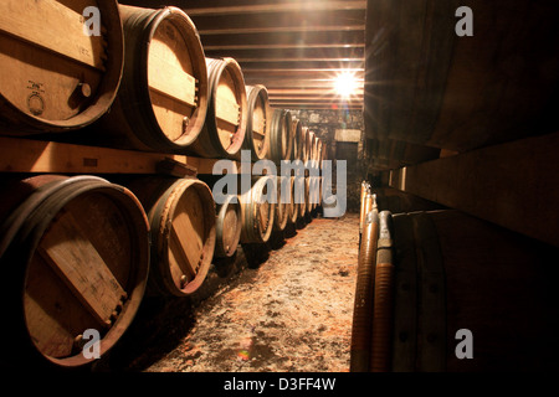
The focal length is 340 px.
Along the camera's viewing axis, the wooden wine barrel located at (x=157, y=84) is 147 centimeters out.
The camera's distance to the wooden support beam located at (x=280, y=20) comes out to 244 centimeters.
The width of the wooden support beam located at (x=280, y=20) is 14 centimeters.
